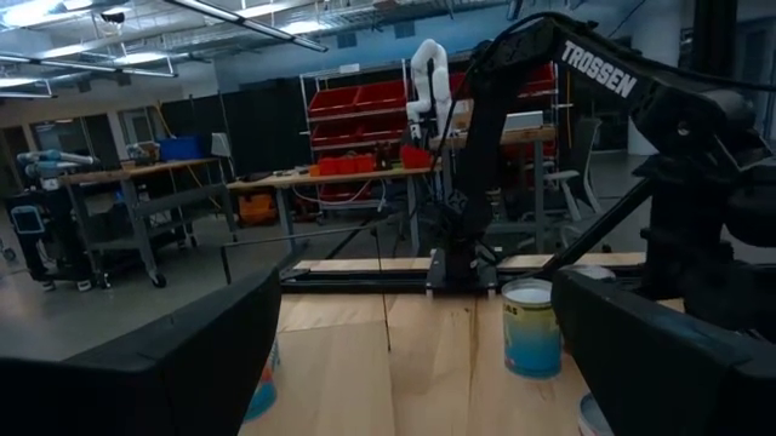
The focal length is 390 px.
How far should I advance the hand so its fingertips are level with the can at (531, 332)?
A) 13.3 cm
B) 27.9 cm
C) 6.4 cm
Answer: B
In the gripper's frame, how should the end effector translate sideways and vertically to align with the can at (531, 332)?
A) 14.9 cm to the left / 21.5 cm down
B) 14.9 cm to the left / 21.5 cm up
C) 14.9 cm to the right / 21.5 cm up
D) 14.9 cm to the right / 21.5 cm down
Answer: D
